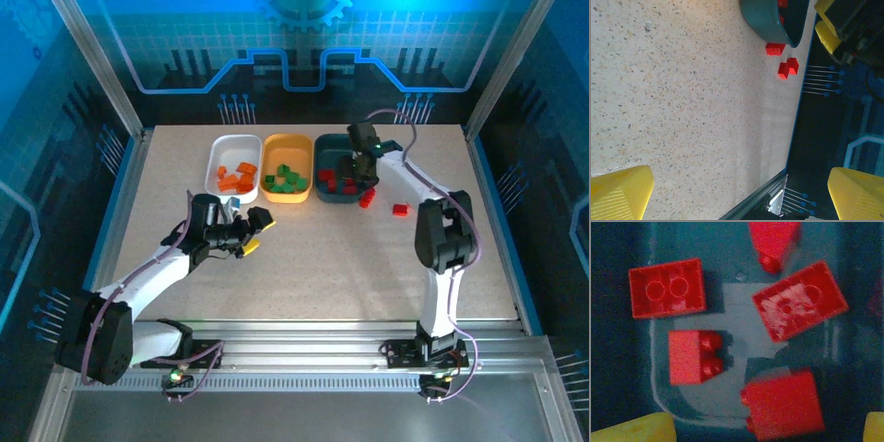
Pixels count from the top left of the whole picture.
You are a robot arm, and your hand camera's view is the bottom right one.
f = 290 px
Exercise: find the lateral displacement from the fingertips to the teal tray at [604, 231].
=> 9.9 cm to the left
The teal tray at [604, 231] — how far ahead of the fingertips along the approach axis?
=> 10.9 cm
